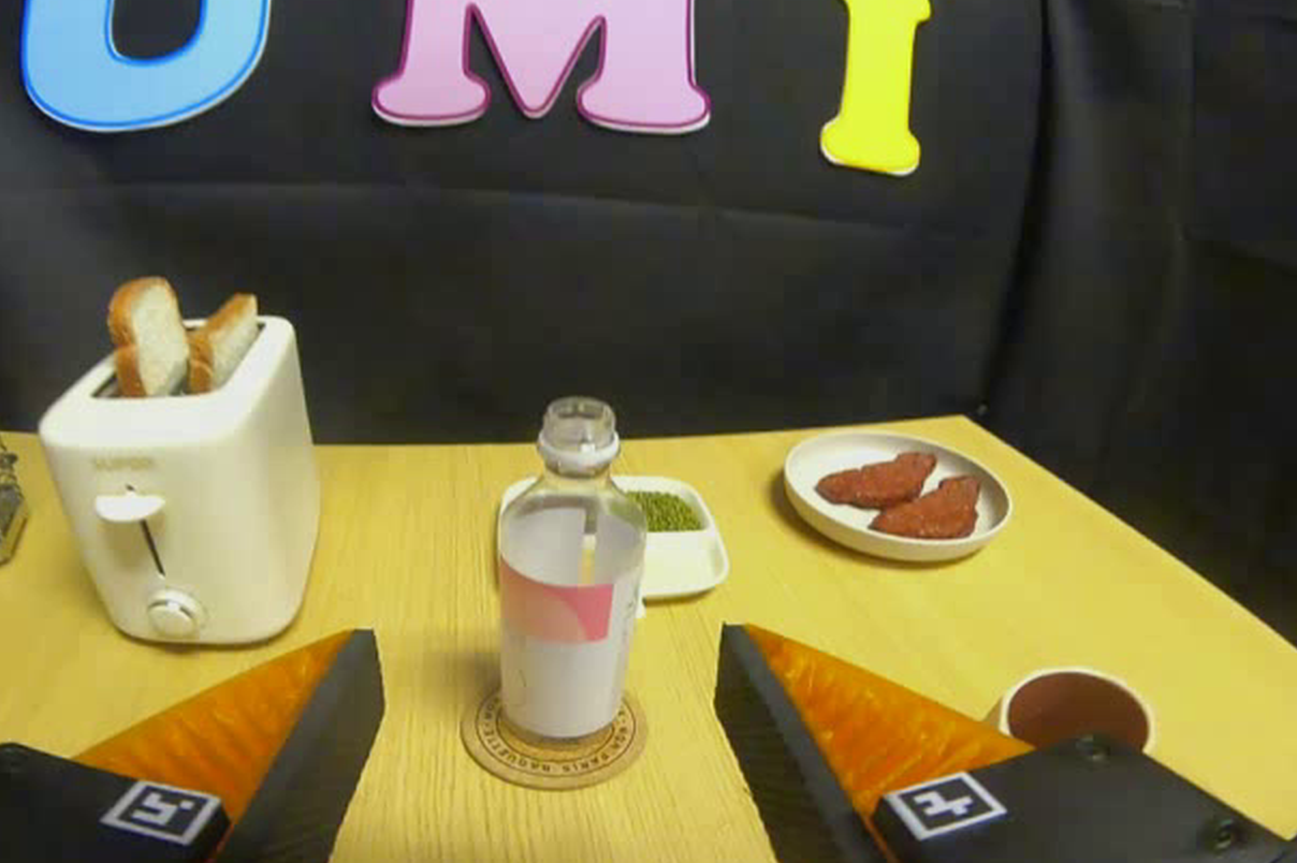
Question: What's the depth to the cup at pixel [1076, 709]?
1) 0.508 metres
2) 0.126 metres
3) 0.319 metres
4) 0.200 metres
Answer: 4

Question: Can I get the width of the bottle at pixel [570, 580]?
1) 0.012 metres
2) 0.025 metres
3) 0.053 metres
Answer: 3

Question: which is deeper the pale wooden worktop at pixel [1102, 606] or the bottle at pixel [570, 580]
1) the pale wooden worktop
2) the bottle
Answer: 1

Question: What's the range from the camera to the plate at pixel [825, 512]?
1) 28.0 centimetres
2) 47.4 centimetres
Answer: 2

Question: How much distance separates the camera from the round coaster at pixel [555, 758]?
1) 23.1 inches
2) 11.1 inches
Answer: 2

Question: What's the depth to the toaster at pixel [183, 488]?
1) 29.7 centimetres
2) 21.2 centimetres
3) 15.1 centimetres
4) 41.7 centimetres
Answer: 1

